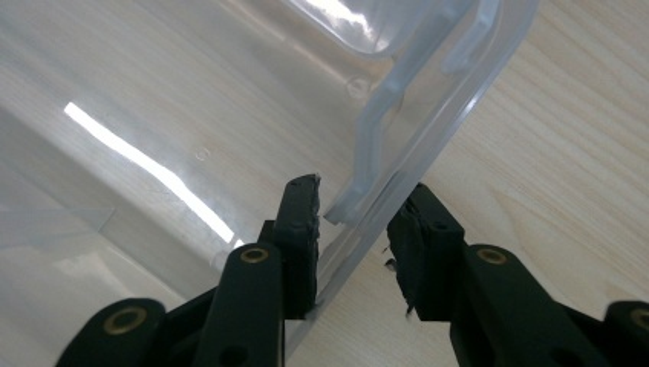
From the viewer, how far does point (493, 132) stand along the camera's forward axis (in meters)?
0.191

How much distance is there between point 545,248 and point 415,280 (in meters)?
0.154

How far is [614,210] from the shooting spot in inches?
7.68

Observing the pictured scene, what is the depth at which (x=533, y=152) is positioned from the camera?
19.2 centimetres

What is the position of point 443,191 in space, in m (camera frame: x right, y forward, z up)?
(0.067, 0.188, -0.005)

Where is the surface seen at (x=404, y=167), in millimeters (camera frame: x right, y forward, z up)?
(45, 184, 9)

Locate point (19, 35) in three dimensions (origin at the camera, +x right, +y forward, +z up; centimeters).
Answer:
(-16.1, 17.5, 7.8)

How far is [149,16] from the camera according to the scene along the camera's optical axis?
17.9 cm

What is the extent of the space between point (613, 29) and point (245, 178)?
23.1 centimetres

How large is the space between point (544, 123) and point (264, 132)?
162 millimetres

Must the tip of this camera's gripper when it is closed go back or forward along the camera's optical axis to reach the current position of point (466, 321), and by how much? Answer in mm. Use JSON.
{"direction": "back", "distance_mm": 42}

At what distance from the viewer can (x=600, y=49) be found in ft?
0.639

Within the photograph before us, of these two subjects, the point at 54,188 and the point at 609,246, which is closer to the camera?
the point at 54,188

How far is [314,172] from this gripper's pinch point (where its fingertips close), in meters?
0.073

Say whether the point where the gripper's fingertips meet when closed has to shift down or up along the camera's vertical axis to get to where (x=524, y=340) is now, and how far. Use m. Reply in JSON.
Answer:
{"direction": "down", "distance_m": 0.017}

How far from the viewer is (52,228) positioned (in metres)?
0.173

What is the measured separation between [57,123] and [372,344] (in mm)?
207

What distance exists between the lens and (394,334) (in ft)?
0.603

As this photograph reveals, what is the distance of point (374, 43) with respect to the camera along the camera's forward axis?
7.37 inches

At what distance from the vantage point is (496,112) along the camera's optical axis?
0.628 ft

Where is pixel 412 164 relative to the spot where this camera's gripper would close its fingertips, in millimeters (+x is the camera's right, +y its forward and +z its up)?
(40, 72, 17)

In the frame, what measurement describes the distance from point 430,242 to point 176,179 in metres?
0.146
